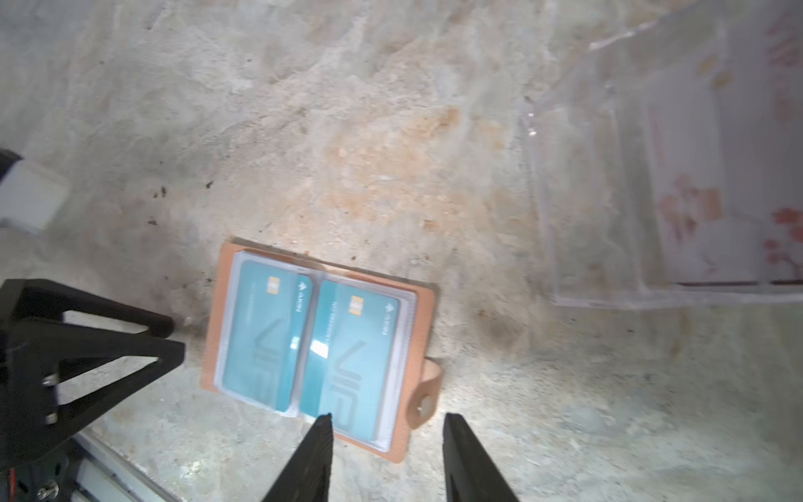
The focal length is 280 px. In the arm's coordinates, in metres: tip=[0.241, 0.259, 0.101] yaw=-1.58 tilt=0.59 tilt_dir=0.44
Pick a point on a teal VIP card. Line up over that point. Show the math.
Teal VIP card: at (355, 314)
Spot straight below the gripper: (422, 365)
Gap right in the image ~ -0.042 m
Gap up in the image ~ 0.029 m
Image right, in the arm's axes = (cos(yaw), sin(yaw)) = (cos(-1.58), sin(-1.58)) = (-0.009, -1.000)
Image up, in the arm's axes = (-sin(yaw), cos(yaw)) = (1.000, -0.009)
Move = gap right * image right + gap up * image up = -0.042 * (-0.009, -1.000) + 0.029 * (1.000, -0.009) = (0.029, 0.042) m
Target = tip + move = (0.241, 0.259) + (0.029, 0.042) = (0.270, 0.301) m
Length of the move = sqrt(0.029**2 + 0.042**2) = 0.051 m
Lined up already (within 0.02 m)? 0.051 >= 0.02, so no
